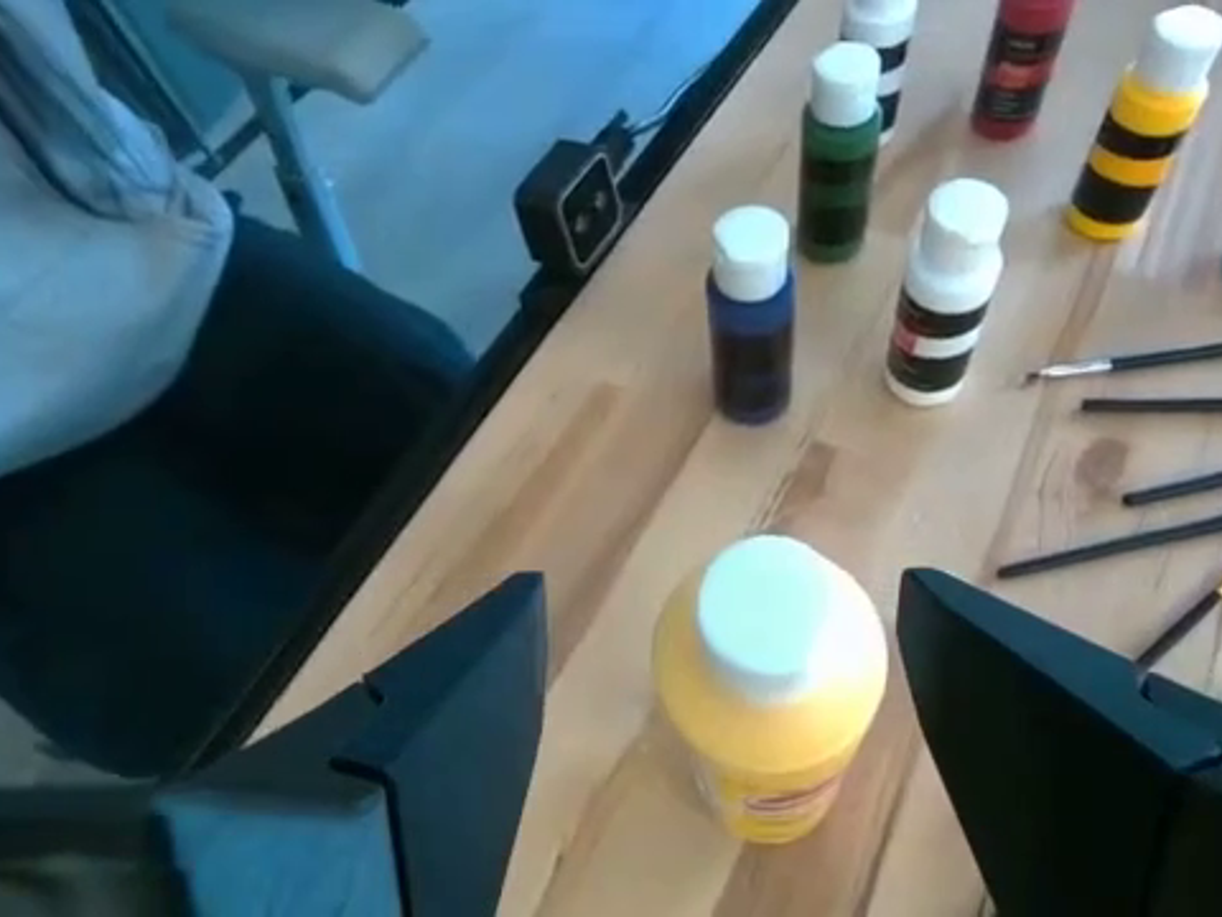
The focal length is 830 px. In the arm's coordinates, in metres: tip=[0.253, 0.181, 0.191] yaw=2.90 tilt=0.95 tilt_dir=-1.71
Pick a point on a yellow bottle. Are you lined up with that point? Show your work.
Yellow bottle: pixel (772, 640)
Spot straight below the gripper: (759, 717)
Offset right in the picture ≈ 0.004 m
Offset up in the picture ≈ 0.009 m
Picture right, in the arm's axes = (cos(yaw), sin(yaw)) = (cos(2.90), sin(2.90)) = (-0.971, 0.239)
Picture up, in the arm's axes = (-sin(yaw), cos(yaw)) = (-0.239, -0.971)
Move = offset right × picture right + offset up × picture up = 0.004 × (-0.971, 0.239) + 0.009 × (-0.239, -0.971) = (-0.006, -0.008) m
New position = tip + move = (0.253, 0.181) + (-0.006, -0.008) = (0.247, 0.173) m
Distance to move = √((-0.006)² + (-0.008)²) = 0.010 m
Lined up (within 0.02 m)? 0.010 < 0.02, so yes
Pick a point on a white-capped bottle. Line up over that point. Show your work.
White-capped bottle: pixel (958, 263)
Spot straight below the gripper: (759, 717)
Offset right in the picture ≈ 0.077 m
Offset up in the picture ≈ 0.170 m
Picture right, in the arm's axes = (cos(yaw), sin(yaw)) = (cos(2.90), sin(2.90)) = (-0.971, 0.239)
Picture up, in the arm's axes = (-sin(yaw), cos(yaw)) = (-0.239, -0.971)
Move = offset right × picture right + offset up × picture up = 0.077 × (-0.971, 0.239) + 0.170 × (-0.239, -0.971) = (-0.115, -0.147) m
New position = tip + move = (0.253, 0.181) + (-0.115, -0.147) = (0.138, 0.034) m
Distance to move = √((-0.115)² + (-0.147)²) = 0.187 m
Lined up already (within 0.02 m)? 0.187 ≥ 0.02, so no
